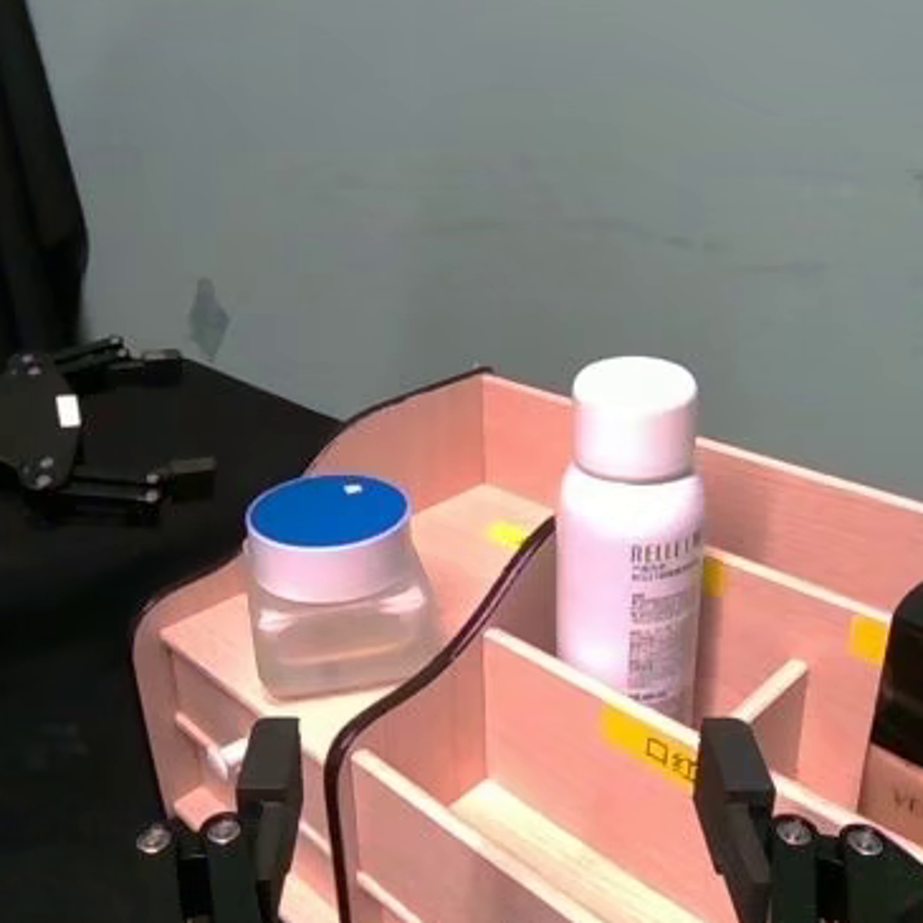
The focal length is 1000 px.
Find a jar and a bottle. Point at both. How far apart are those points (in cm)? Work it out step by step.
Jar: at (340, 592), depth ≈ 30.9 cm
Bottle: at (630, 486), depth ≈ 28.0 cm
Offset in the image plane ≈ 9.1 cm
Depth offset = 30.9 - 28.0 = 2.9 cm
Straight-line distance = √(offset in the image plane² + depth offset²) = √(9.1² + 2.9²) = 9.6 cm
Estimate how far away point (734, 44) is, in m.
0.458
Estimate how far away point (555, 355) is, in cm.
59.6
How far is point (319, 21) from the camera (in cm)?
66.1
